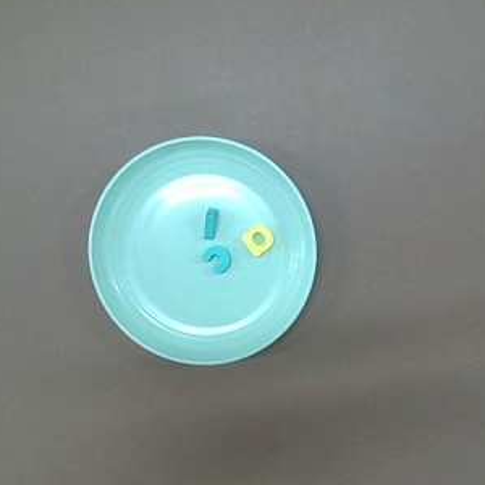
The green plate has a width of 19.7 cm.
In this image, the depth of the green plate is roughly 56.6 cm.
